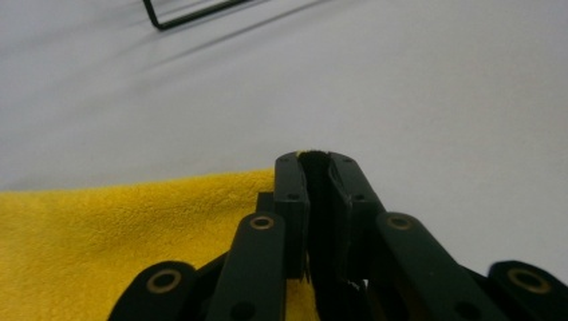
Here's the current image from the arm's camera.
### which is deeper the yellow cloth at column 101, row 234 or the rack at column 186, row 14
The rack

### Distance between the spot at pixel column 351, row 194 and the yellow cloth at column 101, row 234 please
8.2 centimeters

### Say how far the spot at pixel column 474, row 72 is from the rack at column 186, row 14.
20.0 centimeters

